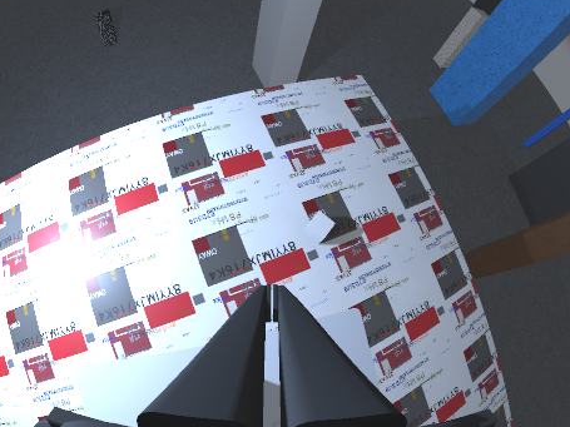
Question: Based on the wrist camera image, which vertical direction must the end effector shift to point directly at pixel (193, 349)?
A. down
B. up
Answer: A. down

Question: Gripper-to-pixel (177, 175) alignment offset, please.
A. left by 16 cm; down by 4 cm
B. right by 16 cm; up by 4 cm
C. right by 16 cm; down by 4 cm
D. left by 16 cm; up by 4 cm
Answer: D. left by 16 cm; up by 4 cm

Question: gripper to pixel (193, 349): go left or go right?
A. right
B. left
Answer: B. left

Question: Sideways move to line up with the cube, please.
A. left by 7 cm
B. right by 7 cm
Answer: B. right by 7 cm

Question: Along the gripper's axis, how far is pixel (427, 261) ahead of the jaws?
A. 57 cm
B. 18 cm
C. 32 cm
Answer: C. 32 cm

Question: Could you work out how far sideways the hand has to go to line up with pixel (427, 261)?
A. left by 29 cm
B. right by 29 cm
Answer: B. right by 29 cm

